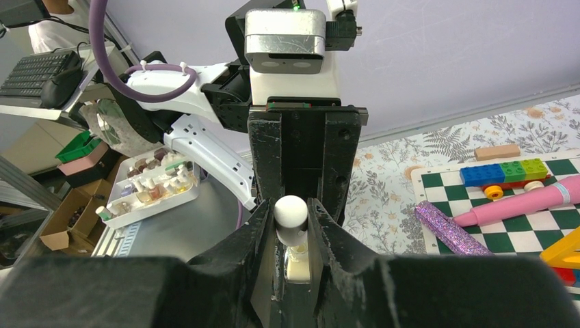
Is the separation between pixel (380, 231) and the camera under 28 cm?
no
Tell me if pixel (155, 215) is beyond 200 cm from the camera.
no
the camera and pixel (498, 96) more than 30 cm apart?
yes
